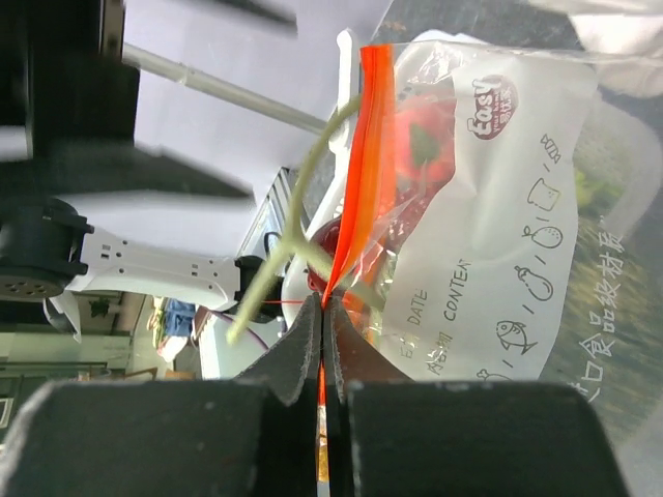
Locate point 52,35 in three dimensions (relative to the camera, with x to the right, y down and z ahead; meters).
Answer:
(-0.112, -0.086, 0.161)

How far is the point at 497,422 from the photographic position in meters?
0.032

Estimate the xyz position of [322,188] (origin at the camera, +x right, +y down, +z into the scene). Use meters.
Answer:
(-0.012, -0.103, 0.688)

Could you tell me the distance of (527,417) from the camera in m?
0.032

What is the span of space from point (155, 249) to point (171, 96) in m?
0.322

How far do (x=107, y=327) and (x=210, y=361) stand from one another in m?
3.972

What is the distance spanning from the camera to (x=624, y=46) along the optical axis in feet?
0.948

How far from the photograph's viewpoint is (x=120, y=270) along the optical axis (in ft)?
1.494

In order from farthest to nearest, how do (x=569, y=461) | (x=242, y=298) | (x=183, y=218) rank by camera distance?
(x=183, y=218), (x=242, y=298), (x=569, y=461)

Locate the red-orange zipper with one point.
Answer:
(368, 155)

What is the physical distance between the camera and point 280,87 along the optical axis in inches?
28.38

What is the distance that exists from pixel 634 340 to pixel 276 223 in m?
0.649

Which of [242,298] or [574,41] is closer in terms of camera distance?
[574,41]

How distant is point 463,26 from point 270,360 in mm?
500

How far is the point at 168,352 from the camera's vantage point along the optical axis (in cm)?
157.5

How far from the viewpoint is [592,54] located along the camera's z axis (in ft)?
1.022

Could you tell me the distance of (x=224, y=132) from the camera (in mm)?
750
